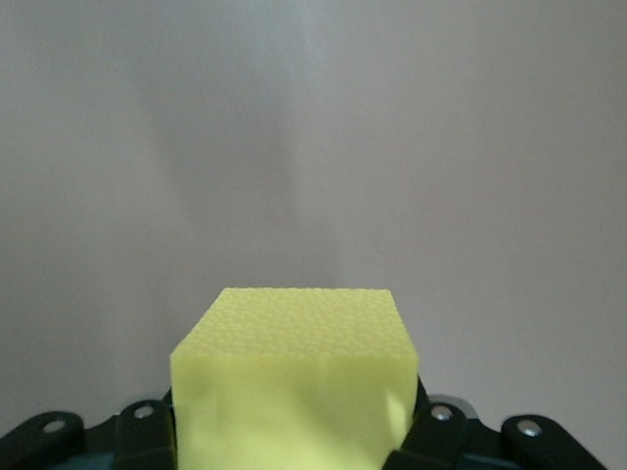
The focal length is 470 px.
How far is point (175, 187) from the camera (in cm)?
28.0
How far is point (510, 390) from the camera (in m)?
0.33
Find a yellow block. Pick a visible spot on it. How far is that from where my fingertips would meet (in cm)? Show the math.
Where the fingertips would meet: pixel (303, 389), depth ≈ 16.4 cm
Yellow block: pixel (296, 379), depth ≈ 11.6 cm
Ahead = object depth - fingertip depth = 11.6 - 16.4 = -4.8 cm
Right of the fingertips ≈ 0.1 cm
Down from the fingertips ≈ -2.1 cm
Straight-line distance = sqrt(ahead^2 + right^2 + down^2) = sqrt((-4.8)^2 + 0.1^2 + (-2.1)^2) = 5.2 cm
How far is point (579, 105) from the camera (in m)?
0.30
